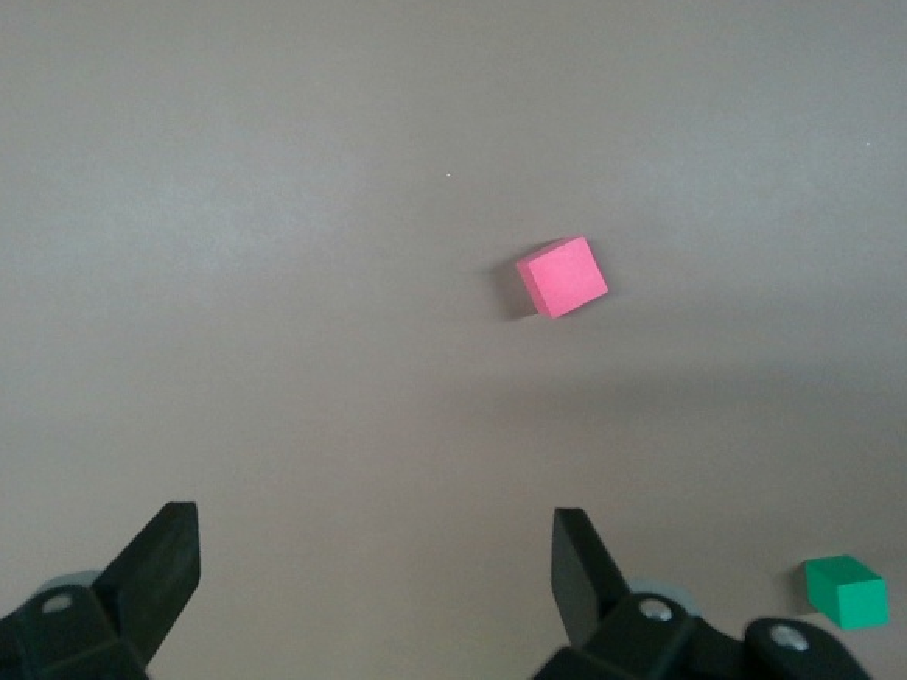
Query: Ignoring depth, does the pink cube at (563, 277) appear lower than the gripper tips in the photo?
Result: No.
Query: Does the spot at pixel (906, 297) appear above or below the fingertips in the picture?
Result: The spot at pixel (906, 297) appears above the fingertips in the picture.
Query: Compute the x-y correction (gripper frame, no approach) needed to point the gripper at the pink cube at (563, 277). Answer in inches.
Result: The gripper should go 5.9 in to the right and 2.4 in up.
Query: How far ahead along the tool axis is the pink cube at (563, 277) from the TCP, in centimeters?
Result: About 41.1 cm.
